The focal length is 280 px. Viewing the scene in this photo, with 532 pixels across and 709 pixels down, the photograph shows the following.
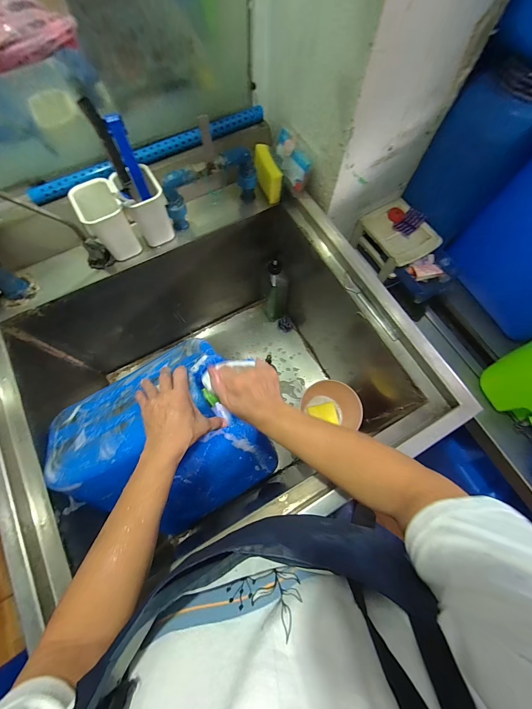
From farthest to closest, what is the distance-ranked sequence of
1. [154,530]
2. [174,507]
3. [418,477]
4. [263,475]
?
[263,475], [174,507], [154,530], [418,477]

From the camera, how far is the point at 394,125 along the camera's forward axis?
509mm

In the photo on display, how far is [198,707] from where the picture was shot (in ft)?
0.52

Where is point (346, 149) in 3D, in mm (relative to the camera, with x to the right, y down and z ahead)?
(139, -355, 490)

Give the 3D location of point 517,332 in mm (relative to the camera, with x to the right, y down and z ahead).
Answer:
(639, -57, 721)

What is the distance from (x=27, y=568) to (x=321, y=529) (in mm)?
420

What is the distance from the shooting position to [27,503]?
0.43m

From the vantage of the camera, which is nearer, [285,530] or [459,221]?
[285,530]

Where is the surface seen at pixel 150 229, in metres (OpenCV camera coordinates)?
(-0.227, -0.246, 0.557)

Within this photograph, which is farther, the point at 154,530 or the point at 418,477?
the point at 154,530

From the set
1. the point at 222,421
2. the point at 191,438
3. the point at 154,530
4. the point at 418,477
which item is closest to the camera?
the point at 418,477

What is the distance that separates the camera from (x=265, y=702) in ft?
0.50

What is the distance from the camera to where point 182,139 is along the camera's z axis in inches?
22.70

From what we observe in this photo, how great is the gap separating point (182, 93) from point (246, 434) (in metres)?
0.66

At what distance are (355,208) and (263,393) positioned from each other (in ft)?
1.72

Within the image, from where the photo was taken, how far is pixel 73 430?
0.47 m

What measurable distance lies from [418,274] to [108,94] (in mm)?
754

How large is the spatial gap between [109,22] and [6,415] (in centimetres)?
61.4

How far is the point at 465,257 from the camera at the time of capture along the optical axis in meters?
0.75

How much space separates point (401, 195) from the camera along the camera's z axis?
2.413 feet

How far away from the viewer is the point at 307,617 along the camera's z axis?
18.8 cm

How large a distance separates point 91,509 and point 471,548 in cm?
57.2

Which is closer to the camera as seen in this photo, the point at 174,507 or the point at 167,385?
the point at 167,385
